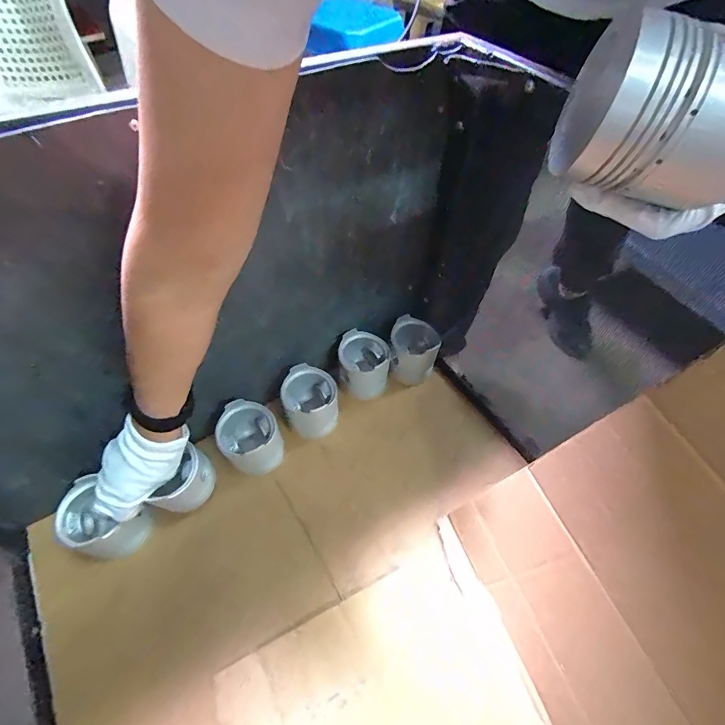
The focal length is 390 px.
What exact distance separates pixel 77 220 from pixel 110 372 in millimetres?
193

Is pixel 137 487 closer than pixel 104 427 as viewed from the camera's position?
Yes

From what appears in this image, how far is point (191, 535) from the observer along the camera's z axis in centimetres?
55.4

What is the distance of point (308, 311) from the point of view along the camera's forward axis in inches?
22.13

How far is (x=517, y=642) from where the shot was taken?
0.464 meters

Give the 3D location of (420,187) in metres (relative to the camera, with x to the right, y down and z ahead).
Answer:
(0.077, -0.230, 0.516)

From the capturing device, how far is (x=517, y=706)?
1.466ft

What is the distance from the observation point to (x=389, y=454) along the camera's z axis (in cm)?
63.1

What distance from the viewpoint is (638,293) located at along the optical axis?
0.906 metres

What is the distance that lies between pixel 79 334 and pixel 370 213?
355 millimetres

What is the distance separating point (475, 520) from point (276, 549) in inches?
10.66

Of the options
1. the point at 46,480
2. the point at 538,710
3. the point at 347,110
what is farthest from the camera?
the point at 46,480

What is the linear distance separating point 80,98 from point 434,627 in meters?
1.309

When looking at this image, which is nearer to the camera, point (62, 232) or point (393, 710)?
point (62, 232)

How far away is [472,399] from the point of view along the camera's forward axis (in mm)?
693

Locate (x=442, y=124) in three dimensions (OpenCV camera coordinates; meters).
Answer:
(0.095, -0.280, 0.461)

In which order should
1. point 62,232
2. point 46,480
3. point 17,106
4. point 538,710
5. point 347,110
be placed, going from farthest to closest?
point 17,106 > point 46,480 > point 538,710 > point 347,110 > point 62,232

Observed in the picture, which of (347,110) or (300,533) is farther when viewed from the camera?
(300,533)

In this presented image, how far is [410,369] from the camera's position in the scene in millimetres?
681

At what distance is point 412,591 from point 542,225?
0.942 m

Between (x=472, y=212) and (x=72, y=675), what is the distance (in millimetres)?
785

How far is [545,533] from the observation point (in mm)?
448

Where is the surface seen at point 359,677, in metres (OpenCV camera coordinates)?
(-0.004, 0.373, 0.464)
